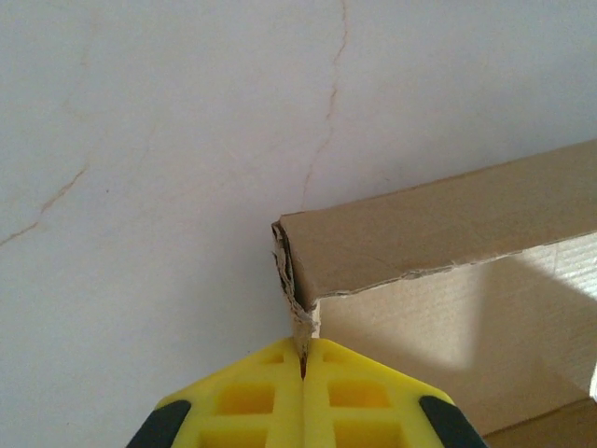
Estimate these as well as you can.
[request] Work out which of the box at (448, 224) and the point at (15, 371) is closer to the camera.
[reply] The box at (448, 224).
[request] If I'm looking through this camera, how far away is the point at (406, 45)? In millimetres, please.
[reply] 191 millimetres.
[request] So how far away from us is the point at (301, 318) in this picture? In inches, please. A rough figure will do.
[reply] 3 inches.
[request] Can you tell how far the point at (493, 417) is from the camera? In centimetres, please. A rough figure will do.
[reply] 19 centimetres.
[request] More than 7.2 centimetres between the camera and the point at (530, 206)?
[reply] Yes.
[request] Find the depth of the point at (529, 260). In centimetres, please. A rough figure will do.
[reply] 16 centimetres.
